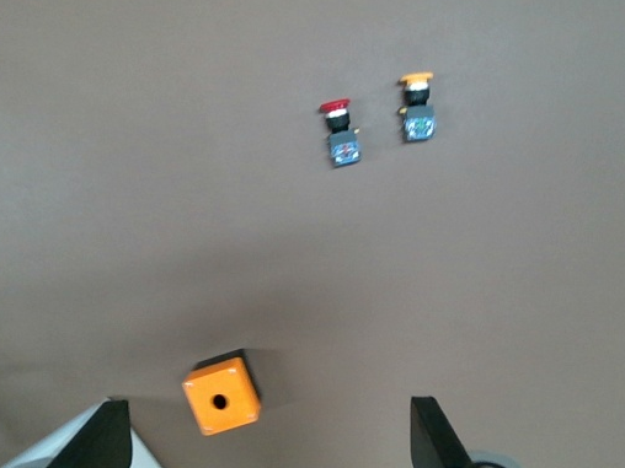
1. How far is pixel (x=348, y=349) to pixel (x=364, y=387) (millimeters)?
59 mm
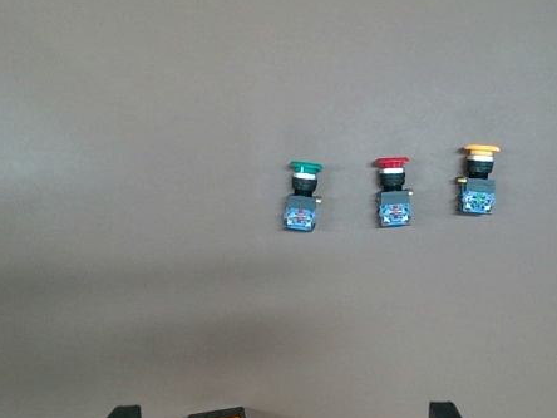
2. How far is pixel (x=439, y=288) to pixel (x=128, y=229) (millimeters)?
377 mm
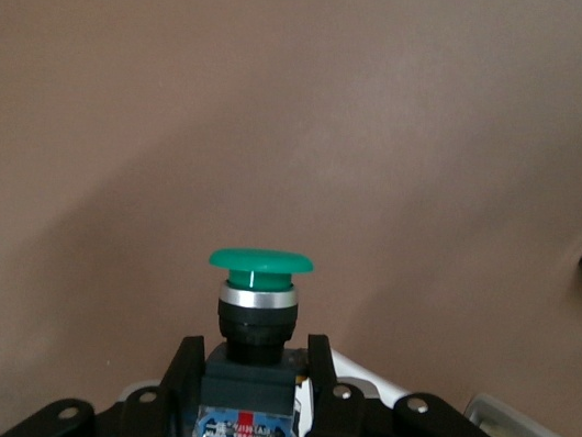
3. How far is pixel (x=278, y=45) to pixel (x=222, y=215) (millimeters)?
159 mm
